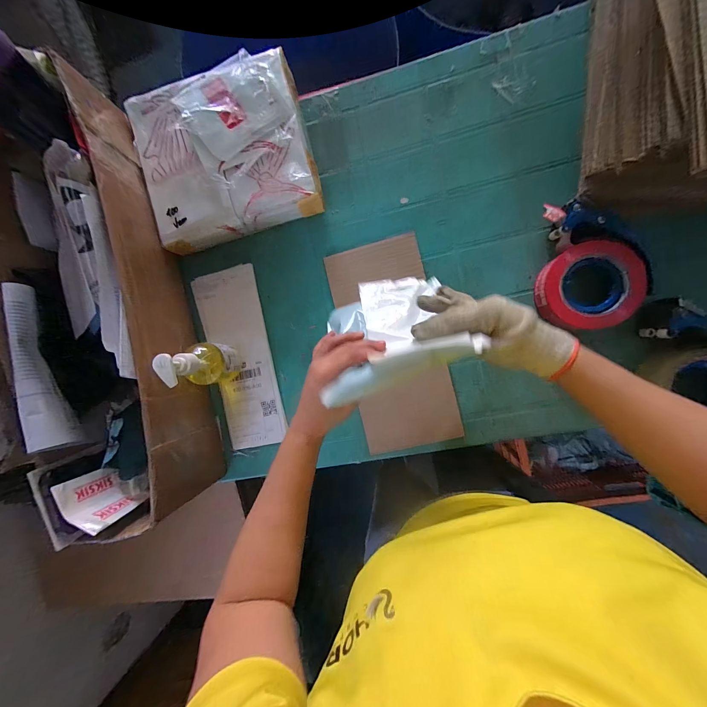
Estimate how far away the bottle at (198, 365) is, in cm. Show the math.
Edge pixels: (154, 371), (240, 359)
True size ≈ 13.0 cm
Size in pixels = √((240 - 154)² + (371 - 359)²) = 87 px
Focal length ≈ 300 px
Depth = focal length · true size / size in pixels = 300 · 13.0 / 87 = 44.8 cm
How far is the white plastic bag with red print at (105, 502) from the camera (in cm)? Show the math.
Edge pixels: (60, 515), (147, 482)
True size ≈ 12.2 cm
Size in pixels = √((147 - 60)² + (515 - 482)²) = 93 px
Depth = focal length · true size / size in pixels = 300 · 12.2 / 93 = 39.4 cm
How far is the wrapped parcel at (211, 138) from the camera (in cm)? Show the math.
Edge pixels: (203, 73), (247, 235)
True size ≈ 26.3 cm
Size in pixels = √((247 - 203)² + (235 - 73)²) = 168 px
Depth = focal length · true size / size in pixels = 300 · 26.3 / 168 = 47.0 cm
